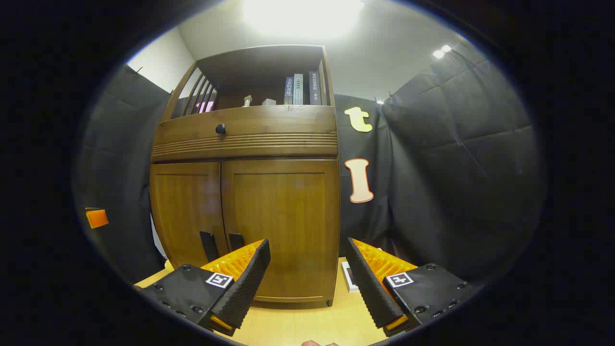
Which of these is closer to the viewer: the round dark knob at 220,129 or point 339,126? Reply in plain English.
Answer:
Of the two, the round dark knob at 220,129 and point 339,126, the one nearest the camera is the round dark knob at 220,129.
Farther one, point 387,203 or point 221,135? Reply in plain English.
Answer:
In terms of distance to the camera, between point 387,203 and point 221,135 the larger belongs to point 387,203.
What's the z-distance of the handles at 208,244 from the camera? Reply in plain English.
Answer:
The distance between the lens and the handles at 208,244 is 27.5 centimeters.
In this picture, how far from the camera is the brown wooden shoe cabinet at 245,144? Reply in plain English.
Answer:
The brown wooden shoe cabinet at 245,144 has a depth from the camera of 31.9 centimeters.
